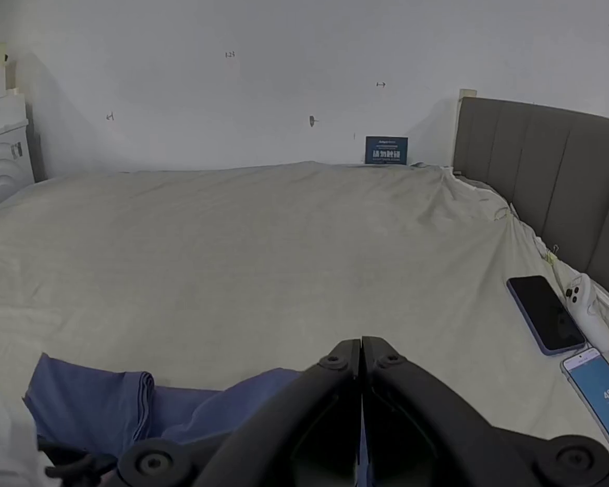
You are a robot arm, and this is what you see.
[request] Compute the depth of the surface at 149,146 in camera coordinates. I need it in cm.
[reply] 121.7 cm
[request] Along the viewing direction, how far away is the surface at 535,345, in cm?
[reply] 30.6 cm
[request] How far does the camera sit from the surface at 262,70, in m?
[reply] 1.034 m
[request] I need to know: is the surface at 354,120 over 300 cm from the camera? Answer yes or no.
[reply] no
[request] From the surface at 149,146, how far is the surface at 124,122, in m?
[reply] 0.183 m
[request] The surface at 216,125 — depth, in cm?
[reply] 115.4 cm
